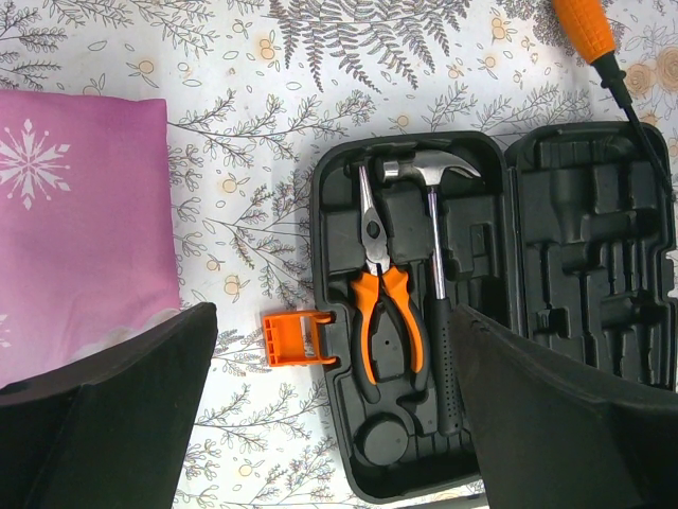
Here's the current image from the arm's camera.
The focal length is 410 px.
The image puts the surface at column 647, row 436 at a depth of 5.4 centimetres.
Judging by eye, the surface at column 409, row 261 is 28.8 centimetres from the camera.
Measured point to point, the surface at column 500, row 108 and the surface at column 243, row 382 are 28.6 centimetres apart.
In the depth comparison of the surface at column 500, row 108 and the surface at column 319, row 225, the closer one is the surface at column 319, row 225.
